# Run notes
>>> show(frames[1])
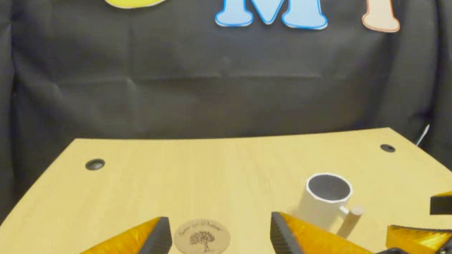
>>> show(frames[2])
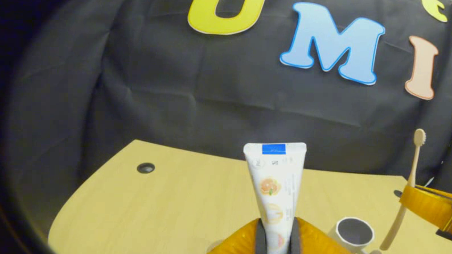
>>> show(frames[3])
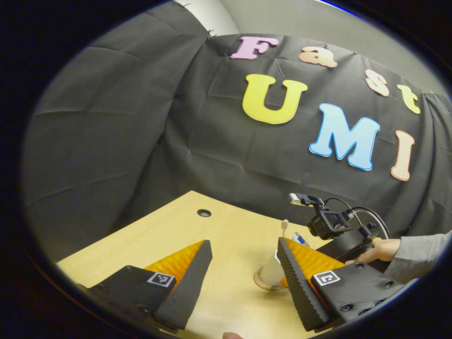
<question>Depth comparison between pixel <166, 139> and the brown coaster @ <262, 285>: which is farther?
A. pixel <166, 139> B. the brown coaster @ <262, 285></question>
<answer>A</answer>
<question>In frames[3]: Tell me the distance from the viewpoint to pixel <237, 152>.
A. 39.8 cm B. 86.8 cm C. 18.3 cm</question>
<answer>B</answer>
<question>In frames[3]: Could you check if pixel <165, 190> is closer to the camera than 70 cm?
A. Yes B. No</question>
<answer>B</answer>
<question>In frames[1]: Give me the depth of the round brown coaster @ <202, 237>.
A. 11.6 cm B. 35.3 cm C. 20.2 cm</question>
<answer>B</answer>
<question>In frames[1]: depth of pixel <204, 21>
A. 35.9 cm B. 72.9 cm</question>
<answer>B</answer>
